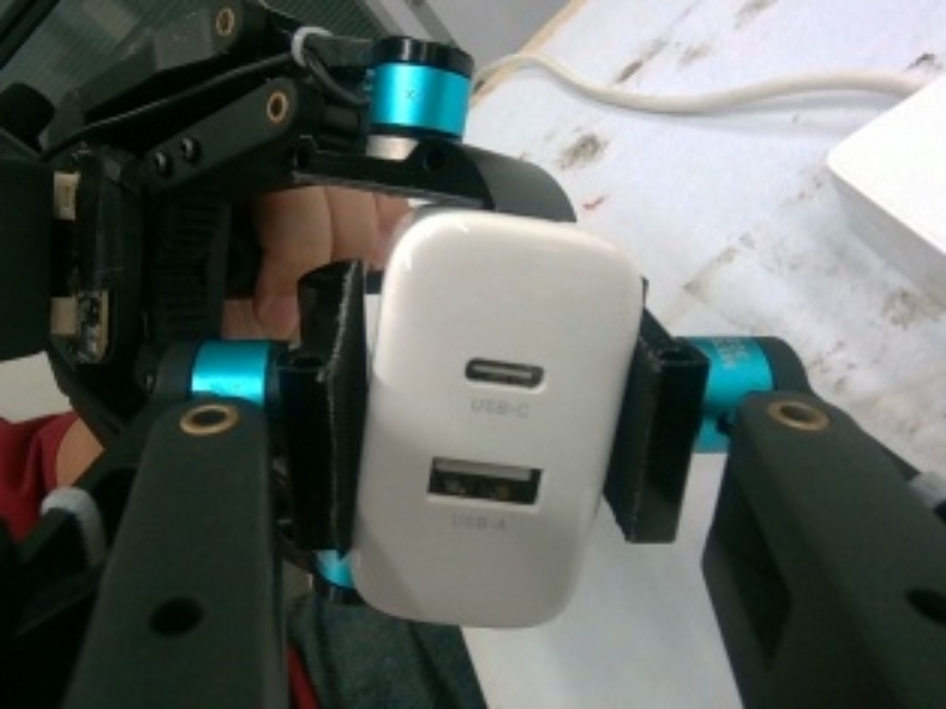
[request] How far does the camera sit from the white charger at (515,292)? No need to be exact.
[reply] 9 cm
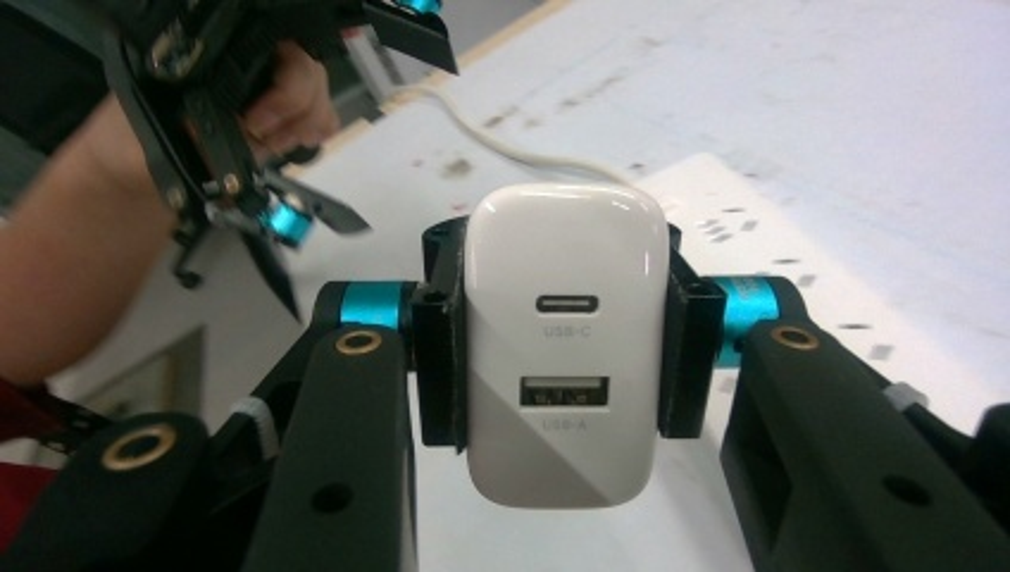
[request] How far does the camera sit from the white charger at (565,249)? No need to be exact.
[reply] 9 cm
